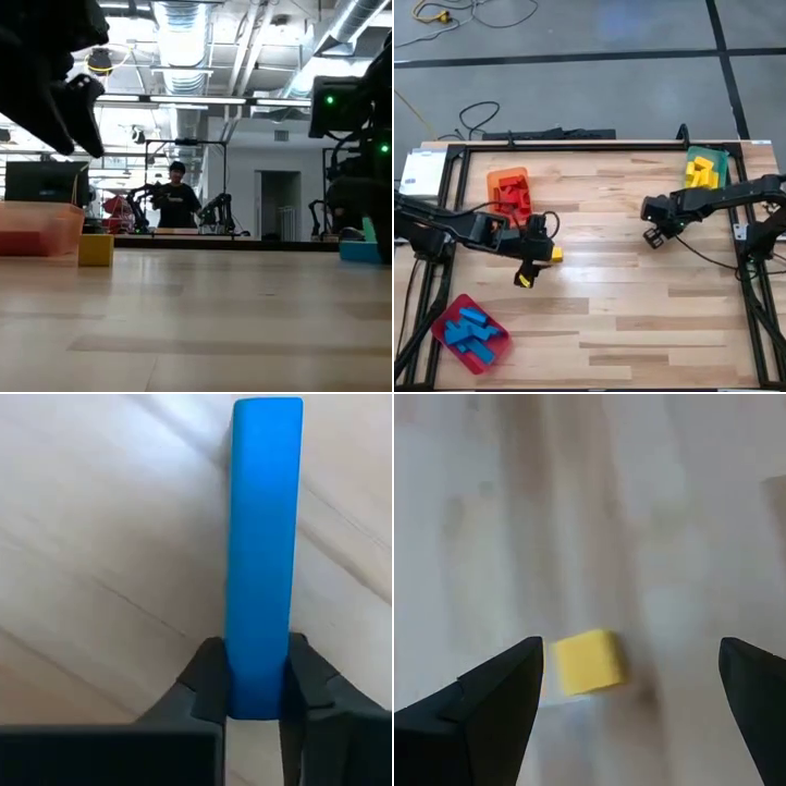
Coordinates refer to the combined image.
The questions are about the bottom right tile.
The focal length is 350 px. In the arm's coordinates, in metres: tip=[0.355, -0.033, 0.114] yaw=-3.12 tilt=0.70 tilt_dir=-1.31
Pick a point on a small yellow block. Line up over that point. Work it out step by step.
Small yellow block: at (584, 662)
Spot straight below the gripper: (655, 683)
Gap right in the image ≈ -0.034 m
Gap up in the image ≈ 0.009 m
Image right, in the arm's axes = (cos(yaw), sin(yaw)) = (cos(-3.12), sin(-3.12)) = (-1.000, -0.022)
Image up, in the arm's axes = (-sin(yaw), cos(yaw)) = (0.022, -1.000)
Move = gap right × image right + gap up × image up = -0.034 × (-1.000, -0.022) + 0.009 × (0.022, -1.000) = (0.034, -0.008) m
New position = tip + move = (0.355, -0.033) + (0.034, -0.008) = (0.389, -0.041) m
Distance to move = √(0.034² + (-0.008)²) = 0.035 m
Already lined up (within 0.02 m)? 0.035 ≥ 0.02, so no
